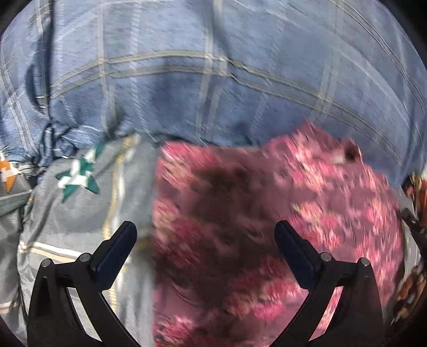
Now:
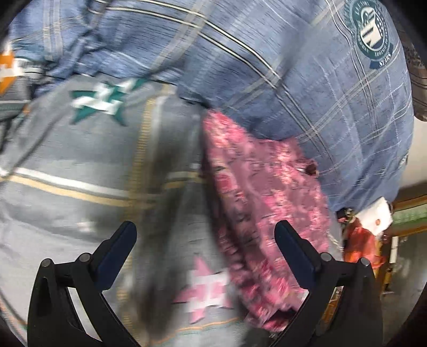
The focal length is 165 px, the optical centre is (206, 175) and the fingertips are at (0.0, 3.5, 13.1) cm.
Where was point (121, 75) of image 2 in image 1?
[90, 146]
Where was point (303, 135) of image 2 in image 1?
[316, 113]
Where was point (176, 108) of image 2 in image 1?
[145, 156]
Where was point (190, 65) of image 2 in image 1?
[127, 109]
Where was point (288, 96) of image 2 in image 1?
[257, 74]
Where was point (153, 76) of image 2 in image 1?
[116, 134]
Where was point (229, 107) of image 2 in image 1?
[202, 128]
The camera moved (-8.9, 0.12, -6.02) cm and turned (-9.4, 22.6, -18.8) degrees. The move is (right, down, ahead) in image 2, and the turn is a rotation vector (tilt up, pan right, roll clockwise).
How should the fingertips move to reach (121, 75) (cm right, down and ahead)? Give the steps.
Same point in image 1: (90, 146)
Lens distortion: too large to triangulate
Depth ≈ 15.9 cm
Right of the camera ≈ -10.8 cm
Down from the camera ≈ -12.5 cm
From the fingertips = (right, down, depth) − fingertips = (-10.8, -12.5, 15.9) − (0.0, 3.5, 13.1) = (-10.8, -16.0, 2.8) cm
Would the fingertips close on that exact spot? no
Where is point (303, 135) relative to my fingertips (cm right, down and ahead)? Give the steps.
Same point in image 1: (316, 113)
Lens distortion: large, but it has little effect on this depth
With the camera's turn undone = (316, 113) rotated by (9.4, -22.6, 18.8) degrees = (258, 120)
Disparity in x = 258 − 303 = -45 px
Pixels from centre = 258 − 206 = 52 px
Depth = (focal length × move right − pixels from centre × move ahead) ÷ disparity = (165 × (-8.9) − 52 × (-6.02)) ÷ (-45) = (-1468.5 − (-313.04)) ÷ (-45) = -1155.46 ÷ (-45) = 25.7 cm
Right of the camera ≈ 17.7 cm
Down from the camera ≈ -7.4 cm
From the fingertips = (right, down, depth) − fingertips = (17.7, -7.4, 25.7) − (0.0, 3.5, 13.1) = (17.7, -10.9, 12.6) cm
Would the fingertips close on that exact spot? no
